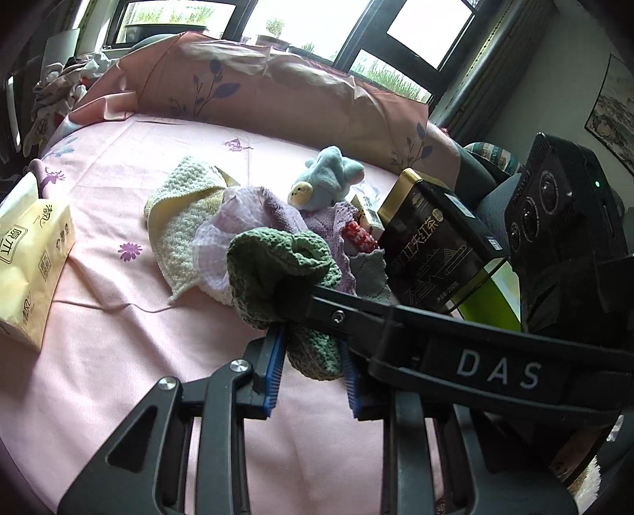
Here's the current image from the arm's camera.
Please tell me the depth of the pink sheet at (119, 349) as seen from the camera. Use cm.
Depth: 11.8 cm.
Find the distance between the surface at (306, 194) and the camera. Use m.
Looks like 0.261 m.
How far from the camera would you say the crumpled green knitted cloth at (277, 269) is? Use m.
About 0.101 m.
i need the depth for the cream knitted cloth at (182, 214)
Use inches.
I'd estimate 7.3 in.
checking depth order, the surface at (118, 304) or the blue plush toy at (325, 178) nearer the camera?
The surface at (118, 304) is closer.
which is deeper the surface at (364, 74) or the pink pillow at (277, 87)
The surface at (364, 74) lies farther out.
